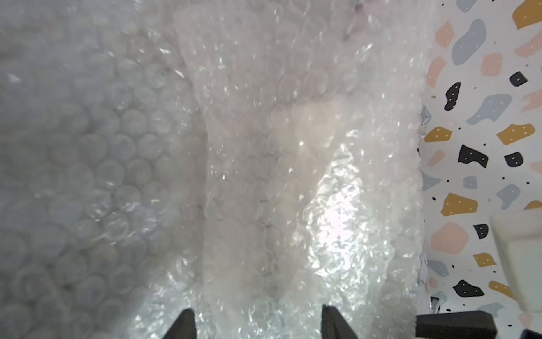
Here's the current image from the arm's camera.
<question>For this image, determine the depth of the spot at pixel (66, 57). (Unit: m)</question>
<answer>~0.088 metres</answer>
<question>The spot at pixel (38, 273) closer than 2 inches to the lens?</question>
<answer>No</answer>
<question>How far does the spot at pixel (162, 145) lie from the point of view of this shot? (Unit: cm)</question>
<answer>~11.2 centimetres</answer>
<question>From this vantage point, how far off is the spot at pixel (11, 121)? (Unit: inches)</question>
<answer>~3.0 inches</answer>
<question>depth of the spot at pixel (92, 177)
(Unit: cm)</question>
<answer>~9.3 centimetres</answer>
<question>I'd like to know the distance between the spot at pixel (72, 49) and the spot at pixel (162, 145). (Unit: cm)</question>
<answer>~4.4 centimetres</answer>
